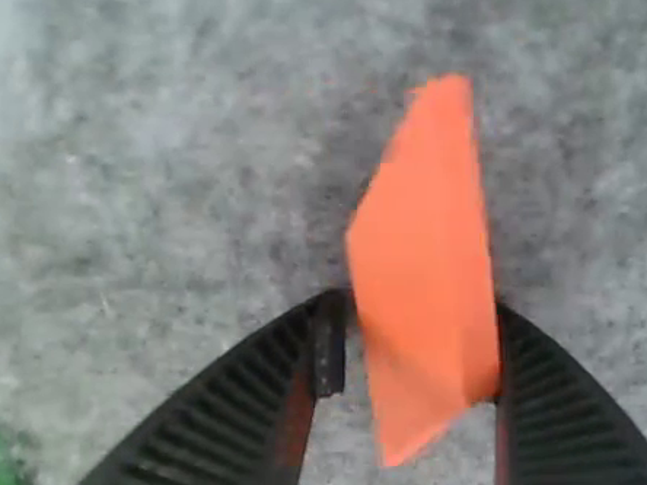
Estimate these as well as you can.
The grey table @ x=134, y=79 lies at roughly 10.7 centimeters from the camera.
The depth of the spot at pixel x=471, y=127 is 10.0 centimeters.
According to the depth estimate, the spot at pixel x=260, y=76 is 10.5 centimeters from the camera.
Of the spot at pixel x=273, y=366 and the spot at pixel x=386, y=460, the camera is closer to the spot at pixel x=273, y=366.
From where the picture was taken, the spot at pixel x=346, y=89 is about 10.5 centimeters away.
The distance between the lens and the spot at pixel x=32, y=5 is 10.4 centimeters.
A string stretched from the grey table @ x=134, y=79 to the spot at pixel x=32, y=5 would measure 1.8 centimeters.
